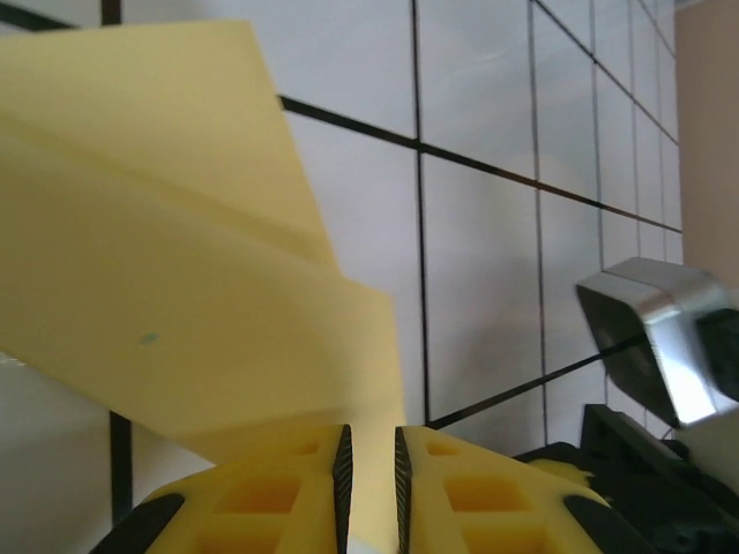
I'd like the distance from the camera to the sheet near (174, 277). (Unit: centimeters) Return JSON. Answer: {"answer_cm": 7.8}
Tell me if the spot at pixel (522, 239) is farther away than the spot at pixel (38, 187). Return JSON. Answer: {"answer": true}
Tell me if the spot at pixel (420, 221) is nearer to the camera than 8 cm. Return JSON. Answer: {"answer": false}
Need the farther of the spot at pixel (316, 21) and the spot at pixel (430, 88) from the camera. Return JSON. Answer: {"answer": "spot at pixel (430, 88)"}
